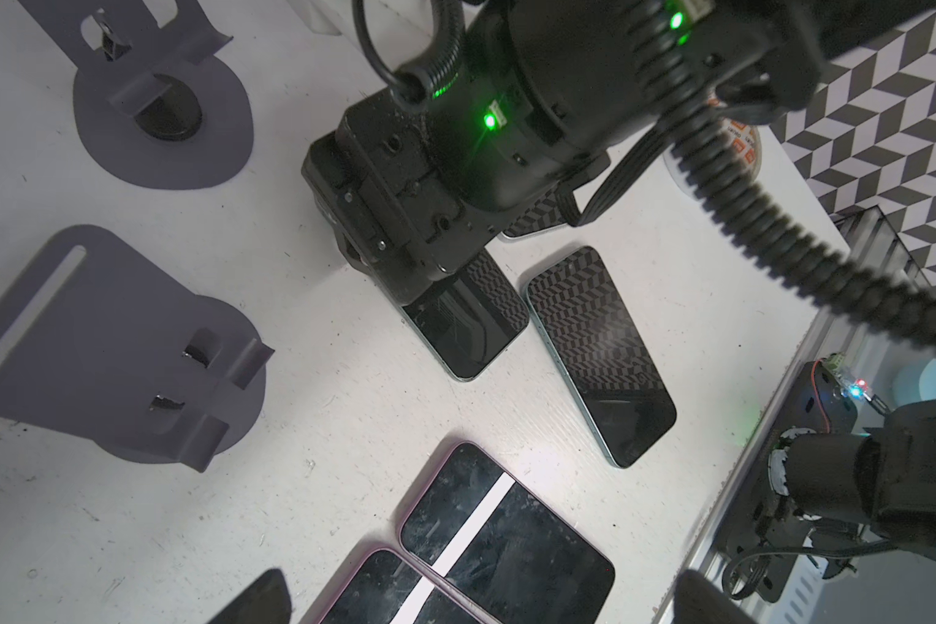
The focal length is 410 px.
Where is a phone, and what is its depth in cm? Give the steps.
Position in the image: (585, 325)
Edge pixels: (555, 264), (648, 448)
Apparent size = √((648 − 555)² + (448 − 264)²) = 206 px
Actual size ≈ 14.3 cm
Depth = focal length × actual size ÷ apparent size = 410 × 14.3 ÷ 206 = 28.5 cm
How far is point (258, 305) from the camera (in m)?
0.234
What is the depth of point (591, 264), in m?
0.306
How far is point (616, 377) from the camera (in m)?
0.302
